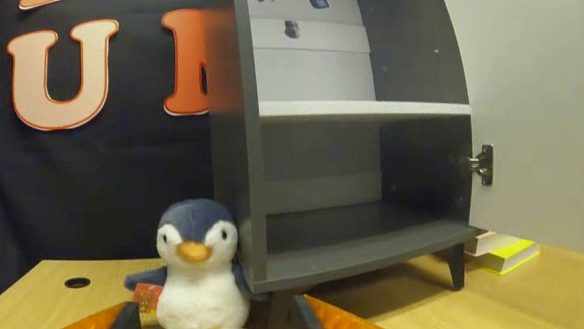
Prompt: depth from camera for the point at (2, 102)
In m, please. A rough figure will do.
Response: The camera is 0.55 m from the point at (2, 102).

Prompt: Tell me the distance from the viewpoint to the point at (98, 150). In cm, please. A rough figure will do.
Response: 63 cm, roughly.

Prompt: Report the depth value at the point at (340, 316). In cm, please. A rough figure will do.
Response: 13 cm from the camera.

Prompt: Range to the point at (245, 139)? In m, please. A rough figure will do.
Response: That's 0.31 m.

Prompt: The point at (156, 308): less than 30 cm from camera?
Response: no

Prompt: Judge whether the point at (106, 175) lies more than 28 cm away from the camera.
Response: yes

